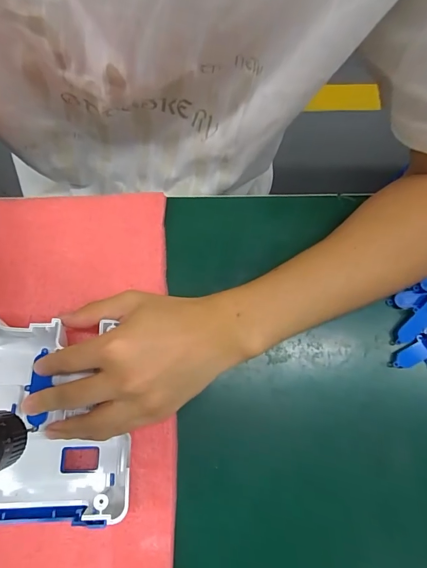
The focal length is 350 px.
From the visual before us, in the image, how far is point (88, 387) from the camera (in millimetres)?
220

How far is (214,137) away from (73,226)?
0.475 feet

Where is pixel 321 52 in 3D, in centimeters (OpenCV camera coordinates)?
(6.3, -13.7, 22.6)

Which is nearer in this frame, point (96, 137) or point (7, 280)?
point (7, 280)

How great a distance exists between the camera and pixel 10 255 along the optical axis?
291 mm

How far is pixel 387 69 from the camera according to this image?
248 mm

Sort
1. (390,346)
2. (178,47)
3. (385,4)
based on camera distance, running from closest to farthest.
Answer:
(385,4)
(178,47)
(390,346)

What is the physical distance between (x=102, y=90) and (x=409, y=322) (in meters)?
0.307

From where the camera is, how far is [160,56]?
23.8cm

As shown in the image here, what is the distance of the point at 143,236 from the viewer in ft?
1.002

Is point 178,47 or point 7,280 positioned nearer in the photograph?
point 178,47

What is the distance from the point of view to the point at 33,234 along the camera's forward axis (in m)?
0.299

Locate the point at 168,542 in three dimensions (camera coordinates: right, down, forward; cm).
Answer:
(-3.5, 19.2, 24.6)

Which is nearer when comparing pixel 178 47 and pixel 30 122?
pixel 178 47

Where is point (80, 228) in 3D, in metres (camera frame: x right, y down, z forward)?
(-0.120, -0.048, 0.303)

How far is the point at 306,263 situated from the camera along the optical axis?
26.4 cm

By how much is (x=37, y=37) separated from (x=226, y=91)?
5.46 inches

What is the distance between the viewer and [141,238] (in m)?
0.305

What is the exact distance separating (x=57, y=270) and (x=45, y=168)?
15.4cm

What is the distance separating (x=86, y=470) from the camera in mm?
246

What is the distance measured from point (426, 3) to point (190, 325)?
21.7cm

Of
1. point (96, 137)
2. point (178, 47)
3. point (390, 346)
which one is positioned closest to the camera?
point (178, 47)

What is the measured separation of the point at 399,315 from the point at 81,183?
1.204 feet
